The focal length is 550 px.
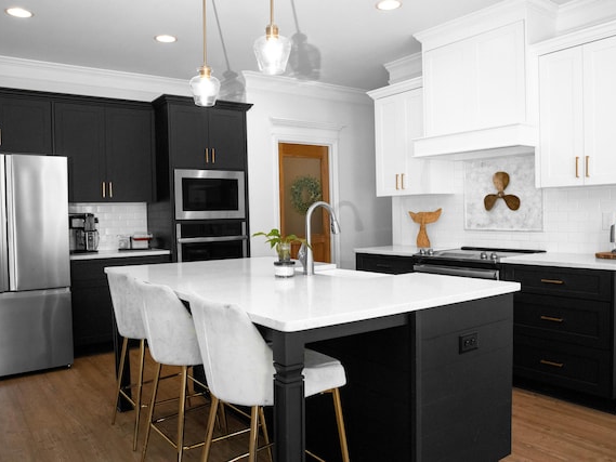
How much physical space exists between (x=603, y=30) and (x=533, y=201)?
1.40m

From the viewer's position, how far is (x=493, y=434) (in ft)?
7.99

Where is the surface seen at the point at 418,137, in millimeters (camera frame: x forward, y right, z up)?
(4885, 985, 831)

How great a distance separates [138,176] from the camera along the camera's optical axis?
5355 mm

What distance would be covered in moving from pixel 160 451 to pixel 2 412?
1331mm

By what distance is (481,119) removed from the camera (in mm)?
4222

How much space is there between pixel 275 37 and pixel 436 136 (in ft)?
7.52

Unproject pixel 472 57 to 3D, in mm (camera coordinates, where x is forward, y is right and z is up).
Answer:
(4268, 1281, 1349)

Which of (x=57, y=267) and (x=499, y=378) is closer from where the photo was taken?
(x=499, y=378)

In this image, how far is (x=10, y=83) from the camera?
502 centimetres

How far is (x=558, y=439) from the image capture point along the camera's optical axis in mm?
2957

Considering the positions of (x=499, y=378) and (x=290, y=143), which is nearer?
(x=499, y=378)

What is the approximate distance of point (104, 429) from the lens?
320cm

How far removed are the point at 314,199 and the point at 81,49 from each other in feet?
9.88

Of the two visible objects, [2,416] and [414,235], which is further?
[414,235]

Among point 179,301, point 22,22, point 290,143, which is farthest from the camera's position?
point 290,143

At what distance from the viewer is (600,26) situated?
11.9 ft

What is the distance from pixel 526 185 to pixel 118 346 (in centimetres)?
339

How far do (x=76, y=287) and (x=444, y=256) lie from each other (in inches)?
125

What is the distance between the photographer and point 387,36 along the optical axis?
466cm

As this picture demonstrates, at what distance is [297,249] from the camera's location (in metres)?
6.29

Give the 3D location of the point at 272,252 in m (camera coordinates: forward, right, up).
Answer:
(6.06, -0.40, -0.24)

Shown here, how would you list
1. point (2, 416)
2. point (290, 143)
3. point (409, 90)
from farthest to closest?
point (290, 143) → point (409, 90) → point (2, 416)
